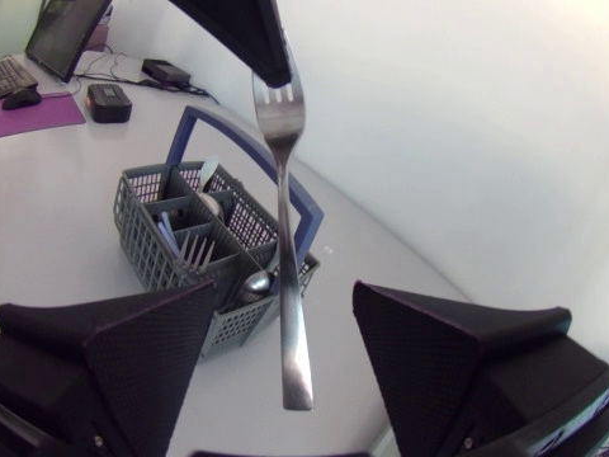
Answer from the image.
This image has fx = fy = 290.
Operator: Find the depth of the spot at pixel (104, 88). (Unit: inches)
Robot: 22.9 inches
Operator: So which is further, the spot at pixel (490, 125) or the spot at pixel (88, 56)?
Robot: the spot at pixel (88, 56)
Operator: what is distance of the spot at pixel (466, 56) to the camera
(Unit: inches)
Robot: 21.4 inches
Operator: the depth at the spot at pixel (123, 26)? (Unit: inches)
Robot: 50.6 inches
